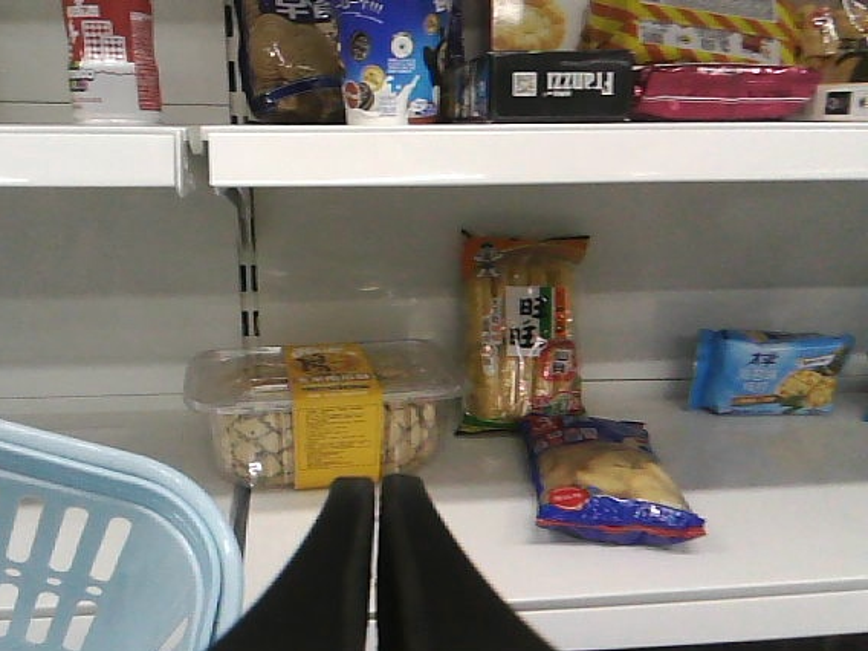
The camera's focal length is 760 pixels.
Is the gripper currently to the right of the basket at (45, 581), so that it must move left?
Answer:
Yes
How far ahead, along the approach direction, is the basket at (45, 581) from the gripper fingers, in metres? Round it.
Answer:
About 0.16 meters
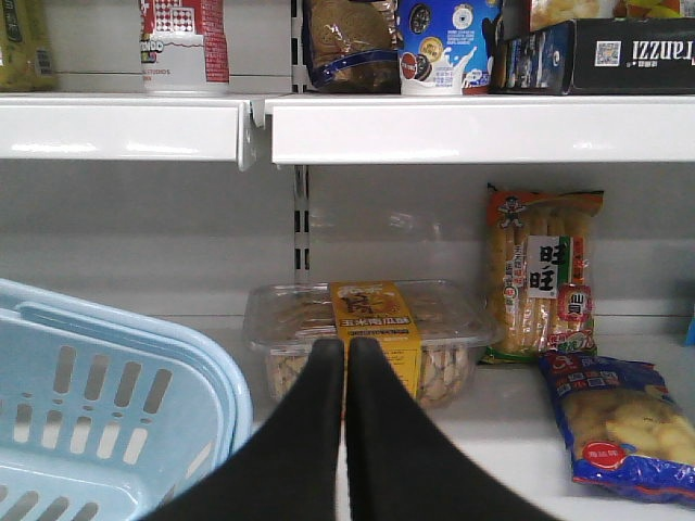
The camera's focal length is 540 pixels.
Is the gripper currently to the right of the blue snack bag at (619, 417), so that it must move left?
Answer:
No
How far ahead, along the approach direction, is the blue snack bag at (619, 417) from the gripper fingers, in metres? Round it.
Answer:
About 0.26 meters
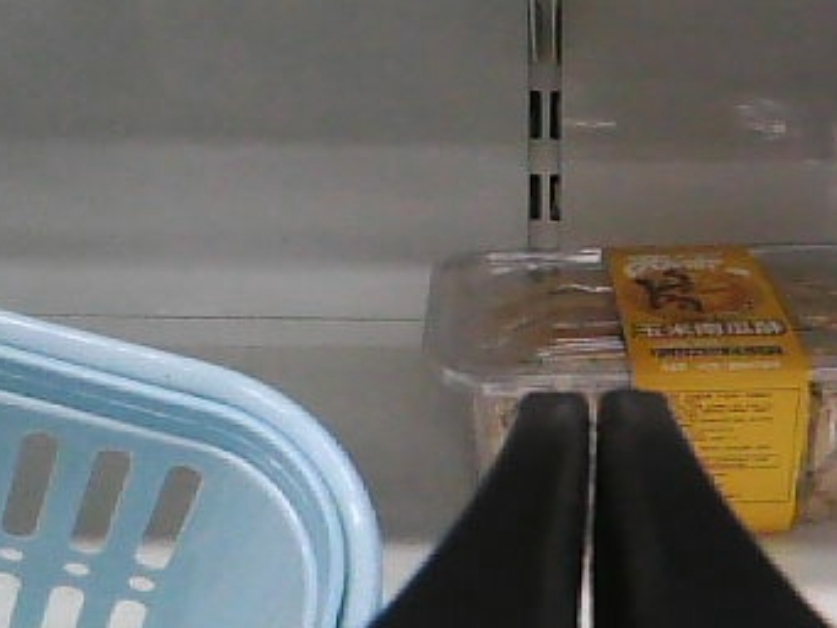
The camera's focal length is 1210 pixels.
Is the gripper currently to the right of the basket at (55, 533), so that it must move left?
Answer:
Yes
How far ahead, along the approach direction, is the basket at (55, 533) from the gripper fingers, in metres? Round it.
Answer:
About 0.16 meters
